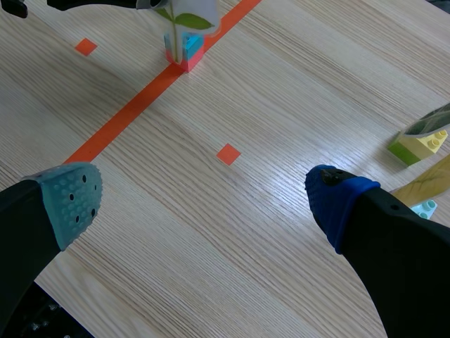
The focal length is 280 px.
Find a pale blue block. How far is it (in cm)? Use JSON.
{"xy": [424, 209], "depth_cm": 28.3}
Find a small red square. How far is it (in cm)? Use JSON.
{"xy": [228, 154], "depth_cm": 31.3}
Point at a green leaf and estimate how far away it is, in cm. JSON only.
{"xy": [190, 20], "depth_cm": 26.5}
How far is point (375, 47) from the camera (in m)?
0.398
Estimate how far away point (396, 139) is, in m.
0.331
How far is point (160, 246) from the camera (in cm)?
27.1
